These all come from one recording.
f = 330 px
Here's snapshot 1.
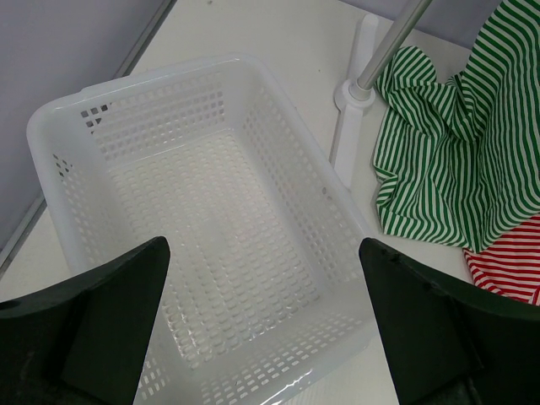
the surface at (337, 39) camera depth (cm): 58
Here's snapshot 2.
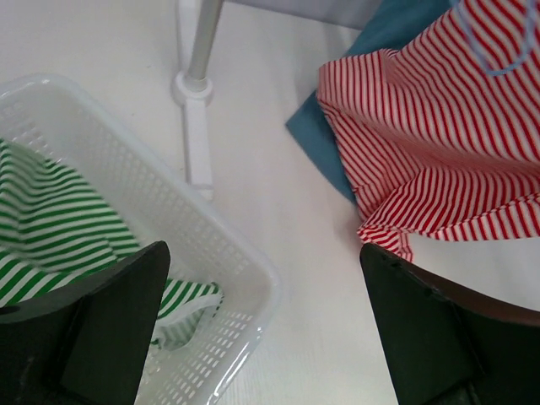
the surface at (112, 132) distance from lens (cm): 34
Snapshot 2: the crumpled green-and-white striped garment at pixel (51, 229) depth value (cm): 31
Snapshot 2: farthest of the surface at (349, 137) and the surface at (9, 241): surface at (349, 137)
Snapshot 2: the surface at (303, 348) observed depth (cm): 42
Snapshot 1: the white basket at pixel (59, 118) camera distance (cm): 33
